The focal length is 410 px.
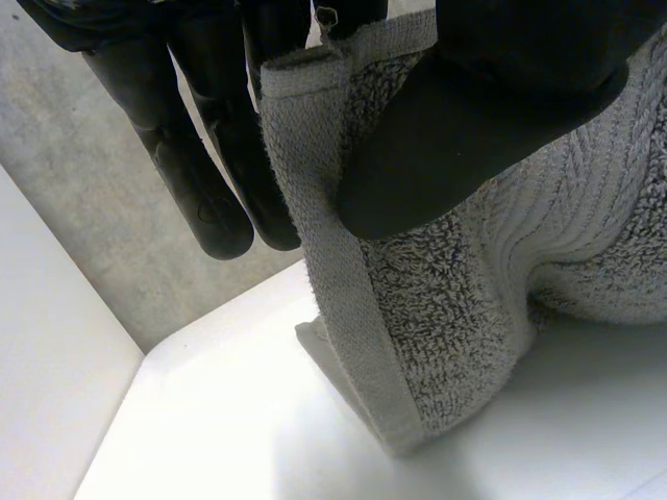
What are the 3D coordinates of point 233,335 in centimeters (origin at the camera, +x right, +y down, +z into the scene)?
(-12.6, 10.3, 51.2)

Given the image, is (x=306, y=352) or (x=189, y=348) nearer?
(x=306, y=352)

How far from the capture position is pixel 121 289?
2.022ft

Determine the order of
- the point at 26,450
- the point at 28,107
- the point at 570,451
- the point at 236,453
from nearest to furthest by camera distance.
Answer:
the point at 570,451, the point at 236,453, the point at 26,450, the point at 28,107

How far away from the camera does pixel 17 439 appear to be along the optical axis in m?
0.353

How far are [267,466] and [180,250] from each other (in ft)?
1.391

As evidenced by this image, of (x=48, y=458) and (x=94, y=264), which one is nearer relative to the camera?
(x=48, y=458)

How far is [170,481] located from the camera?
312 millimetres

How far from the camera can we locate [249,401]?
0.357m

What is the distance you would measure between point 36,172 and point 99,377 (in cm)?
30.0

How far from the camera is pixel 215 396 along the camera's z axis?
39.6 cm

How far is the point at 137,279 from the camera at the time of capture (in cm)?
61.9

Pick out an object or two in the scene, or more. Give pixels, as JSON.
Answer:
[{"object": "towel", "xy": [438, 311]}]

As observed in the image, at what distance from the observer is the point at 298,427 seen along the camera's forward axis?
0.962 feet

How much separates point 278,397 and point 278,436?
48 mm

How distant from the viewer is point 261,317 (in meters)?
0.525

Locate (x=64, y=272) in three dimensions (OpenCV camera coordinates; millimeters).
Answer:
(-367, 26, 551)

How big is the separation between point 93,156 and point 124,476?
1.401 ft
